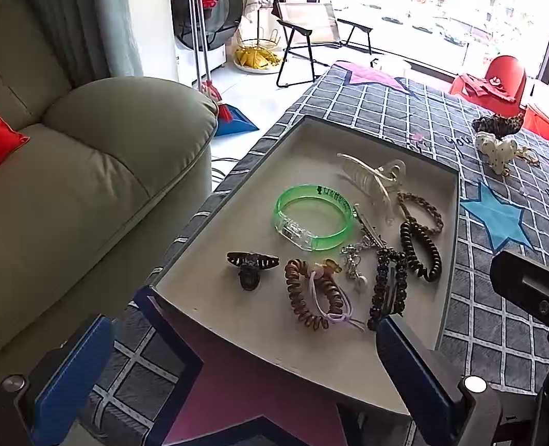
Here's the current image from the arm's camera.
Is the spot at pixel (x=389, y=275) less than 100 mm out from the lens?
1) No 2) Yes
1
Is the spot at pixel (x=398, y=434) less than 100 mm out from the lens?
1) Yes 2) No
2
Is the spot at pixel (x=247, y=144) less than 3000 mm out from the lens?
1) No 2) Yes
2
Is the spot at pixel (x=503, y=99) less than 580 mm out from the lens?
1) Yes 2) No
2
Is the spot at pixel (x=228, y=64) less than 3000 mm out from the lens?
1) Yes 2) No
1
